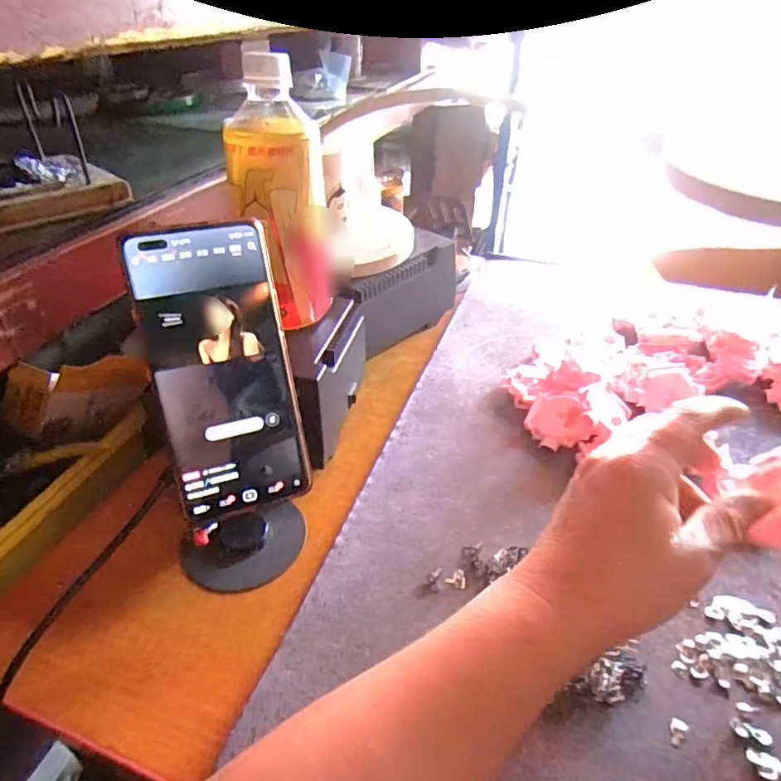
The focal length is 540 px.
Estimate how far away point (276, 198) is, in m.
0.362
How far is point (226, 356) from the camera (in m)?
0.308
